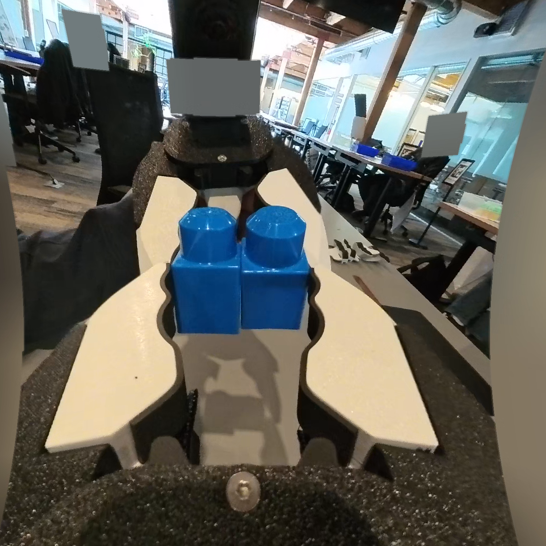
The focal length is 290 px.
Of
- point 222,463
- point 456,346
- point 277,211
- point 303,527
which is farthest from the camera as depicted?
point 456,346

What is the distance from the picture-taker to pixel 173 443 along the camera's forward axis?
0.180ft

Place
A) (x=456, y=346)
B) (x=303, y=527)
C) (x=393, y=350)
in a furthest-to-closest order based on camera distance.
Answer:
(x=456, y=346), (x=393, y=350), (x=303, y=527)

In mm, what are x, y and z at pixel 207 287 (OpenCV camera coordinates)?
(-29, 7, 126)

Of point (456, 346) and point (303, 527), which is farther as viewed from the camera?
point (456, 346)

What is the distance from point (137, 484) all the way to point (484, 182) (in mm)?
5719

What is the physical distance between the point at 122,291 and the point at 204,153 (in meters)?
0.118

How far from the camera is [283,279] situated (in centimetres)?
13.0

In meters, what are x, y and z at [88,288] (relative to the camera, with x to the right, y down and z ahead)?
(-0.190, 0.017, 0.283)

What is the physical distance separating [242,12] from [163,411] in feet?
0.581

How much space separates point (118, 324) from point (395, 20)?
6133mm

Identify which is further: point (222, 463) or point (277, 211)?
point (222, 463)

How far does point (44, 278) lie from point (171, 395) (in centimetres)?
28.8

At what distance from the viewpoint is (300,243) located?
0.129m

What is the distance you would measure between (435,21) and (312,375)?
632.2 centimetres

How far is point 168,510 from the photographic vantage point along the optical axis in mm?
43

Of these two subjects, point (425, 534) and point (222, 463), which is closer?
point (425, 534)

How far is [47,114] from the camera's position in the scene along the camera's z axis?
8.476 ft

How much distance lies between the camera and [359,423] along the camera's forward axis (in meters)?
0.063

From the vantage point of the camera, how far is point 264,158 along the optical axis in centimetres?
19.5

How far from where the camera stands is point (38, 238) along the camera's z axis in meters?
0.276

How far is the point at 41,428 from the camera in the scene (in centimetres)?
5.5

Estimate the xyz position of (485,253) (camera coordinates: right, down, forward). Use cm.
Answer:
(165.8, -14.6, 252.6)
